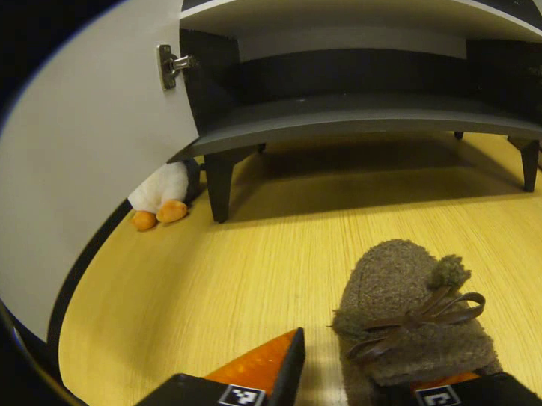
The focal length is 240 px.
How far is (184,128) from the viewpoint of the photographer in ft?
0.741

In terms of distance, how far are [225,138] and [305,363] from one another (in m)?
0.231

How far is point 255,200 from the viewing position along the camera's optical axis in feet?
1.159

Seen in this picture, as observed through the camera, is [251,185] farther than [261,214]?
Yes

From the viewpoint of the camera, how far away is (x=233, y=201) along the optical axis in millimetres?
365

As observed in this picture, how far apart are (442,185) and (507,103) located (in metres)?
0.223

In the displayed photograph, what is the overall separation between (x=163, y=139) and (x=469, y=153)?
498 millimetres

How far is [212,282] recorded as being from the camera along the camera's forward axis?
0.790 ft

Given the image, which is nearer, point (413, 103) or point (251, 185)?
point (413, 103)

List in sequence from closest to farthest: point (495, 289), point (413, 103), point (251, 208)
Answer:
point (495, 289) < point (413, 103) < point (251, 208)

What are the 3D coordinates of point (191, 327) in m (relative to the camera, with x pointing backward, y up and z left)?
(-0.196, -0.129, 0.088)

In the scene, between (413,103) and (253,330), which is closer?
(253,330)

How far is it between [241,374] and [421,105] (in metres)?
0.342

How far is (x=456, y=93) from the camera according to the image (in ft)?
1.050

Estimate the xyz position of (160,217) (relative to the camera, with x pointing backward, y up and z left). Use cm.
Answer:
(-35.5, -2.0, 18.0)

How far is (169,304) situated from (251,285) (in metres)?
0.102

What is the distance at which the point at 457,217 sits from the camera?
217 mm

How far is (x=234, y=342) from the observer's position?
0.566 feet

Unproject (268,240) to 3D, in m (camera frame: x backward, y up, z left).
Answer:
(-0.273, -0.048, 0.004)

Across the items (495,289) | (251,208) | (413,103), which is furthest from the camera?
(251,208)

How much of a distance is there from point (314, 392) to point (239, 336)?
0.083 m

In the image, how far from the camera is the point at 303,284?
0.680 feet

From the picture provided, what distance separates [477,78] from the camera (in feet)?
0.911
